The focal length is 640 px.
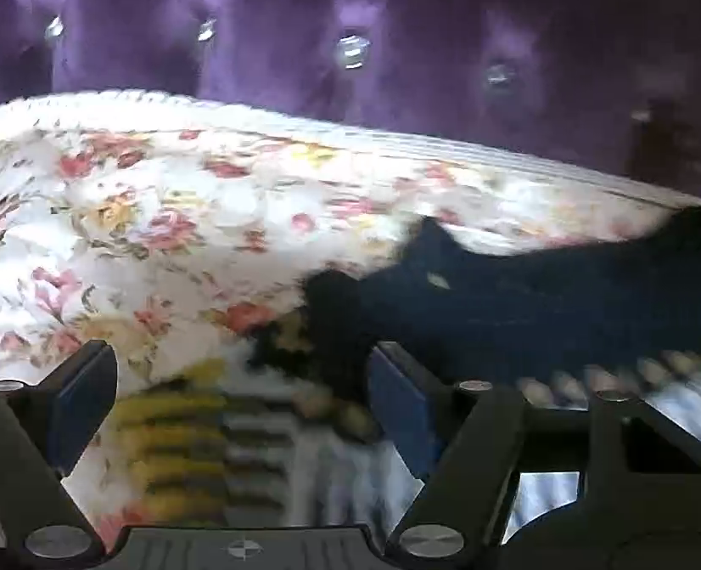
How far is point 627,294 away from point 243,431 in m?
0.183

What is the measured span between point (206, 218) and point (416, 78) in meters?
0.163

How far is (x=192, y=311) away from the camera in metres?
0.242

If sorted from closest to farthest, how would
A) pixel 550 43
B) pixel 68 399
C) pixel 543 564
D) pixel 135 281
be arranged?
pixel 543 564 → pixel 68 399 → pixel 135 281 → pixel 550 43

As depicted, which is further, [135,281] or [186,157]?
[186,157]

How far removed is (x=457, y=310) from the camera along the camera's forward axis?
0.238 metres

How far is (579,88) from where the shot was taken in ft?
1.156

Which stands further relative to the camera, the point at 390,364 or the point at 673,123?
the point at 673,123

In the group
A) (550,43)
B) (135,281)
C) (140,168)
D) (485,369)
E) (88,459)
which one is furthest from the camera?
(550,43)

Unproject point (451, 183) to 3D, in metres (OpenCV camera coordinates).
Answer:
(0.055, -0.053, 0.335)

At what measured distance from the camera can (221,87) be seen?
1.217 ft

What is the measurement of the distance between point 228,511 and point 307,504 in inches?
0.86

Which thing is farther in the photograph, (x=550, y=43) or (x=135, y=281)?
(x=550, y=43)

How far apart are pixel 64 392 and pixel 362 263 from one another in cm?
18.1

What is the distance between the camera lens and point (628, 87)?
346 millimetres

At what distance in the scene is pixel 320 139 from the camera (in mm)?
347

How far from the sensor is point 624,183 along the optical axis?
35.2cm

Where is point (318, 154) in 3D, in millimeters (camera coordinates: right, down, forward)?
(-17, -71, 340)

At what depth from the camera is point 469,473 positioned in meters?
0.080

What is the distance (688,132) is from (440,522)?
36.4 cm

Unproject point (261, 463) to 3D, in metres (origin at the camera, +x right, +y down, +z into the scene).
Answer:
(-0.024, 0.051, 0.174)

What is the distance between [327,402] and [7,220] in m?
0.177

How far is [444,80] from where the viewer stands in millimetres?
365
